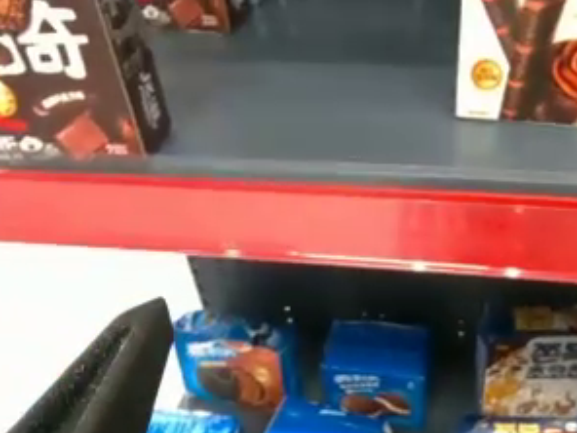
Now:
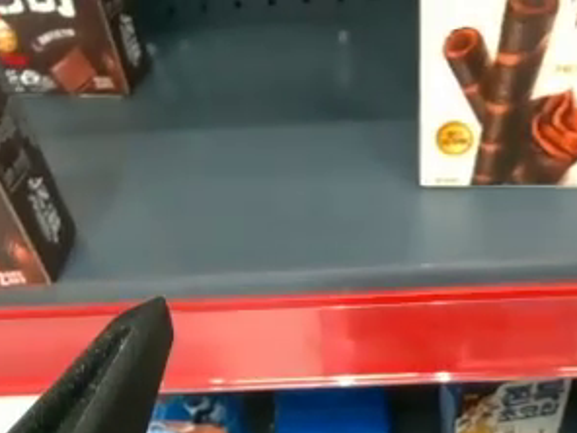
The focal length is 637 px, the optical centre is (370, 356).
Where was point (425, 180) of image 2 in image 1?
[460, 111]
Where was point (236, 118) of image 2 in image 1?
[314, 56]
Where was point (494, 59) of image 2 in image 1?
[522, 4]
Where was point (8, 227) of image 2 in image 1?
[121, 106]
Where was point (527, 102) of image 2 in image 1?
[549, 45]
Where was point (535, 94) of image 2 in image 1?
[556, 38]
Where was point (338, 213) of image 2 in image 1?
[382, 130]
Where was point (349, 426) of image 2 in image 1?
[390, 366]
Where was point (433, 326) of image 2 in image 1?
[444, 222]
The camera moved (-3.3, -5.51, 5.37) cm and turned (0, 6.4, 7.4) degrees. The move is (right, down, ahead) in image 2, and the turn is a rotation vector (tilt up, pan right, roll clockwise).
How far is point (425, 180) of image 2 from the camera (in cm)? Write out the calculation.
Same point in image 1: (460, 111)
Lens distortion: small
With the camera's turn undone = (460, 111) rotated by (0, -6.4, -7.4) degrees = (356, 108)
Shift in y = 108 - 180 = -72 px
Pixels from centre = 108 - 356 = -248 px
Depth = (focal length × move down - pixels from centre × move ahead) / shift = (637 × (-5.51) - (-248) × 5.37) / (-72) = (-3509.87 - (-1331.76)) / (-72) = -2178.11 / (-72) = 30.3 cm
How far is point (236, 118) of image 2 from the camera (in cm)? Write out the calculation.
Same point in image 1: (314, 56)
Lens distortion: small
With the camera's turn undone = (314, 56) rotated by (0, -6.4, -7.4) degrees = (202, 65)
Shift in y = 65 - 118 = -53 px
Pixels from centre = 65 - 356 = -291 px
Depth = (focal length × move down - pixels from centre × move ahead) / shift = (637 × (-5.51) - (-291) × 5.37) / (-53) = (-3509.87 - (-1562.67)) / (-53) = -1947.2 / (-53) = 36.7 cm
